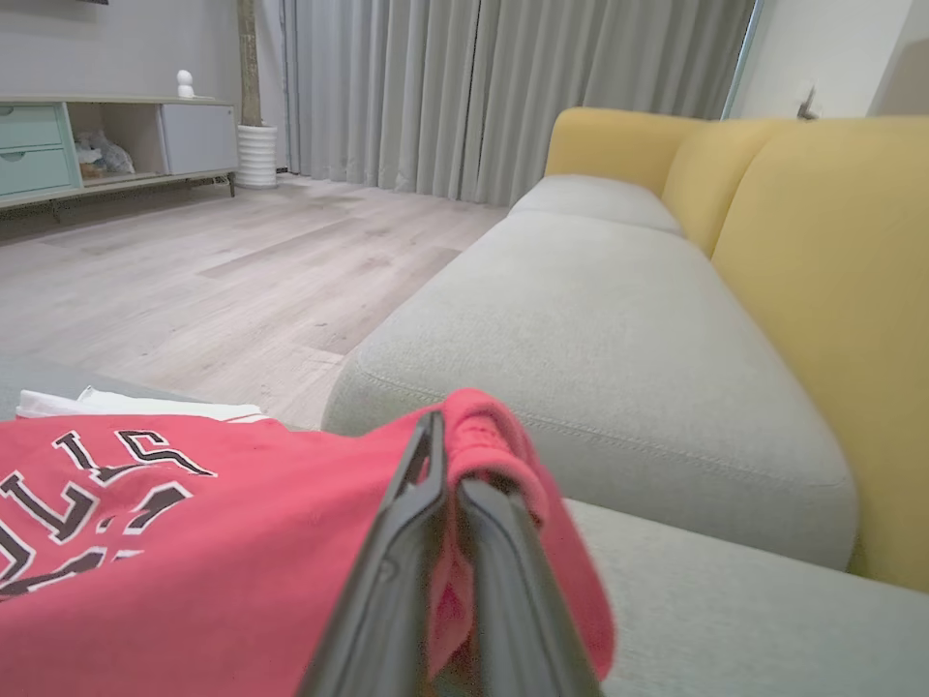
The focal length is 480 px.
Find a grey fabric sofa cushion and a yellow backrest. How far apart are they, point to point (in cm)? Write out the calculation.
Grey fabric sofa cushion: at (583, 320), depth ≈ 61.4 cm
Yellow backrest: at (892, 248), depth ≈ 54.8 cm
Difference in the image plane ≈ 36.6 cm
Depth difference = 61.4 − 54.8 = 6.6 cm
Straight-line distance = √(difference in the image plane² + depth difference²) = √(36.6² + 6.6²) = 37.2 cm
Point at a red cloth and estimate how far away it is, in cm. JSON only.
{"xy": [23, 618], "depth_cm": 13.7}
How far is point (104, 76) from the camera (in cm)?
217.3
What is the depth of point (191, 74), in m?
2.624
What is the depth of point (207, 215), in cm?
235.1
